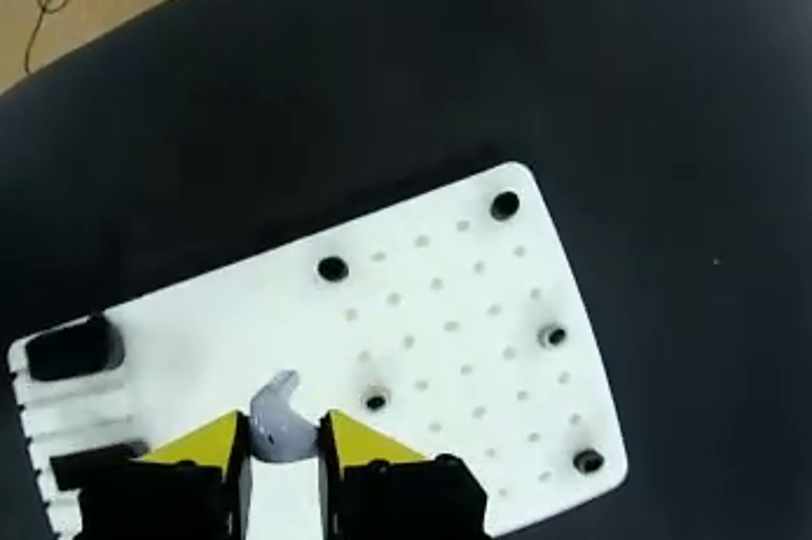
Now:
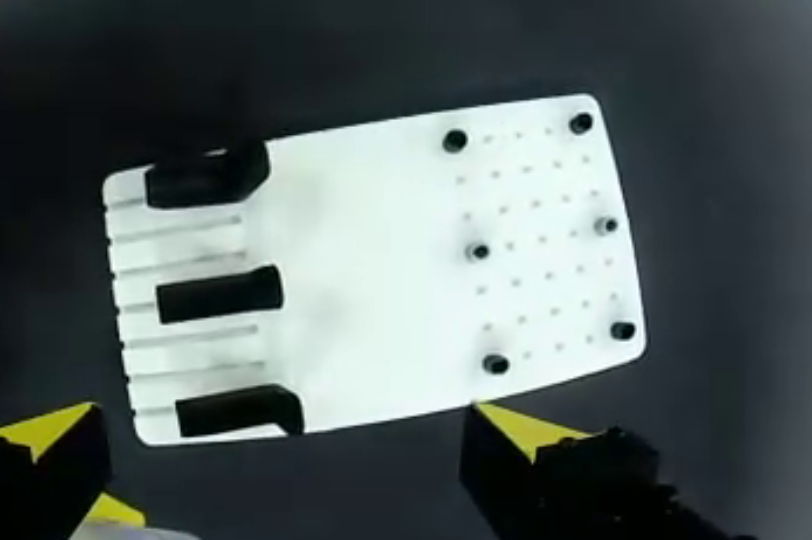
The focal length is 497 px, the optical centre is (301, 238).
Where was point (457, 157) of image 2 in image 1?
[342, 286]
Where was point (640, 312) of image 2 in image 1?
[615, 429]
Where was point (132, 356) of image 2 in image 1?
[56, 515]
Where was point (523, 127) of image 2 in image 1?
[427, 229]
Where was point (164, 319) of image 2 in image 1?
[62, 487]
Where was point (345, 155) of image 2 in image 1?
[214, 304]
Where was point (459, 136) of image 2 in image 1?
[336, 263]
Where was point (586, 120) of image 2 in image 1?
[510, 200]
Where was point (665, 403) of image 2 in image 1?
[664, 522]
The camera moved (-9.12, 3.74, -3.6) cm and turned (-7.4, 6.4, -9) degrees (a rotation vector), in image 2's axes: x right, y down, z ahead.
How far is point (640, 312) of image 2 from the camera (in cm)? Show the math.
Same point in image 1: (615, 429)
Lens distortion: too large to triangulate
Depth ≈ 23.5 cm
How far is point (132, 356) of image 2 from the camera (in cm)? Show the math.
Same point in image 1: (56, 515)
Lens distortion: too large to triangulate
Depth ≈ 25.9 cm
